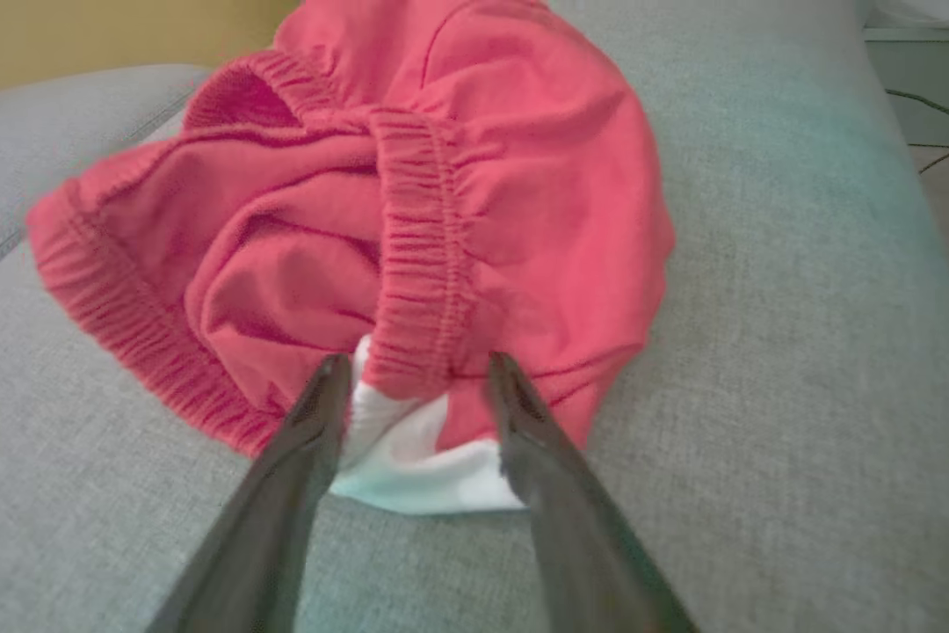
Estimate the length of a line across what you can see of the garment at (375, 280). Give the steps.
Physical size: about 13.7 cm
Edge pixels: (188, 422), (631, 88)
Size in pixels = sqrt((631 - 188)^2 + (422 - 88)^2) = 555 px
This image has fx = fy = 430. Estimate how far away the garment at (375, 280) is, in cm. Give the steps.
Depth = focal length * physical size / size in pixels = 430 * 13.7 / 555 = 10.6 cm
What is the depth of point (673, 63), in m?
0.213
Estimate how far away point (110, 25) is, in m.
0.648
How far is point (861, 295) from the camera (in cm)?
12.6
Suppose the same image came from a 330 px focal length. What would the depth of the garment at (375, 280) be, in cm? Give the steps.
Depth = focal length * physical size / size in pixels = 330 * 13.7 / 555 = 8.1 cm
